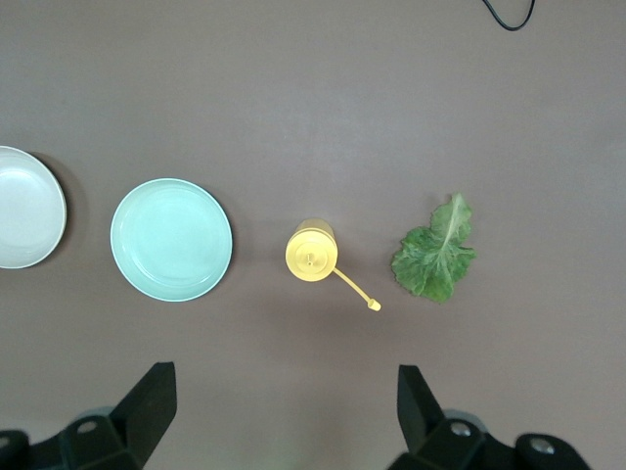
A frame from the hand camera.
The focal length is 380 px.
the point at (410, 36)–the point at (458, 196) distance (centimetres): 25.2
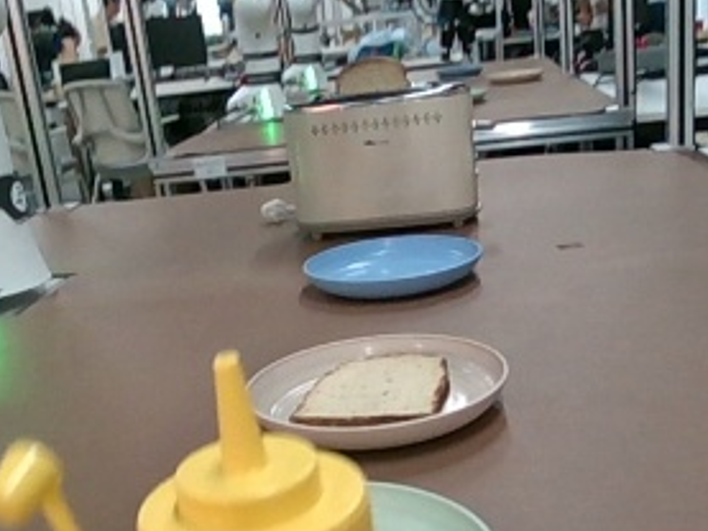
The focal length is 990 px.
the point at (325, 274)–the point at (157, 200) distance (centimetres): 82.9
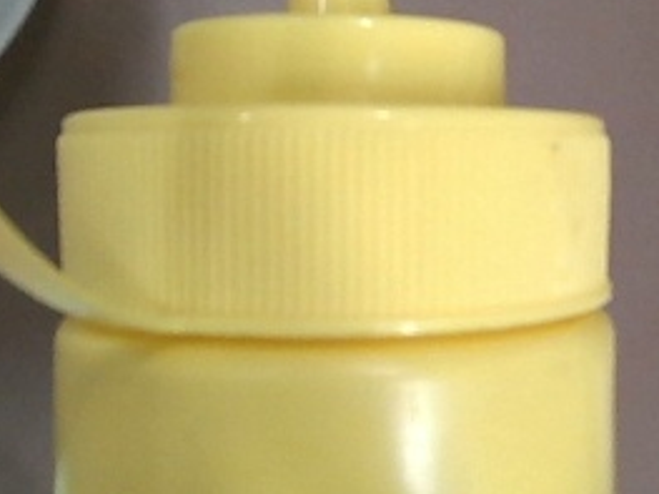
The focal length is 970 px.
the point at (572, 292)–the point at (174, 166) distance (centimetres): 3.8
